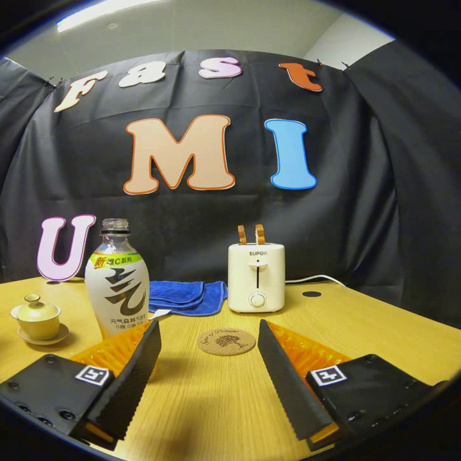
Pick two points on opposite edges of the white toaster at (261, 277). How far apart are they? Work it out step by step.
Real span ≈ 13.5 cm
Edge pixels: (228, 277), (284, 277)
Apparent span = 284 - 228 = 56 px
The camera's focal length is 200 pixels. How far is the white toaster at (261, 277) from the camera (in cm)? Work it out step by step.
Depth = focal length × real span / apparent span = 200 × 13.5 / 56 = 48.2 cm
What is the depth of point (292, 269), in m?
0.749
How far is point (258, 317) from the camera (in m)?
0.430
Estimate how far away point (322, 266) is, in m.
0.756
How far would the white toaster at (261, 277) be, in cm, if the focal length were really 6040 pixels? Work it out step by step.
Depth = focal length × real span / apparent span = 6040 × 13.5 / 56 = 1456.1 cm
